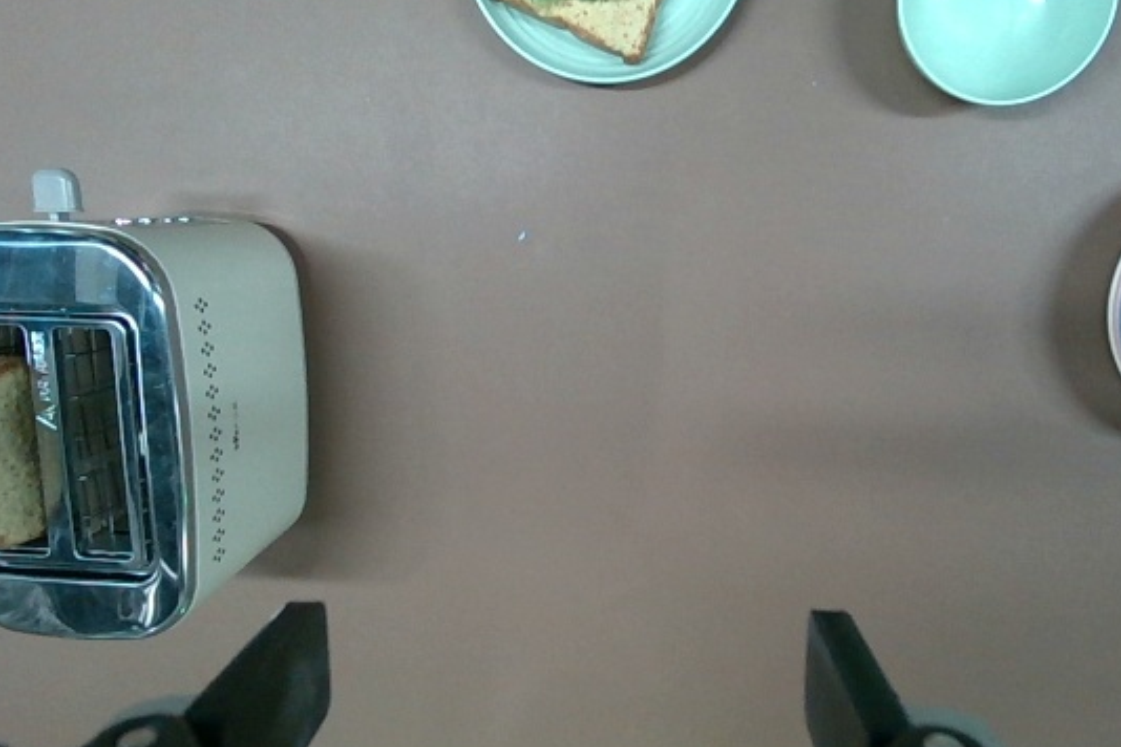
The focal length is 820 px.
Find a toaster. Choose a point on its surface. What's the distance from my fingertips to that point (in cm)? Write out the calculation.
Where the fingertips would meet: at (568, 654), depth ≈ 16.4 cm
Toaster: at (154, 326), depth ≈ 44.7 cm
Forward = object depth − fingertip depth = 44.7 − 16.4 = 28.3 cm
Right of the fingertips ≈ -24.7 cm
Down from the fingertips ≈ -7.4 cm
Straight-line distance = √(forward² + right² + down²) = √(28.3² + (-24.7)² + (-7.4)²) = 38.3 cm
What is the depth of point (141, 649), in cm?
68.4
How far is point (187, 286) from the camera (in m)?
0.469
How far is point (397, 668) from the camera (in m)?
0.672
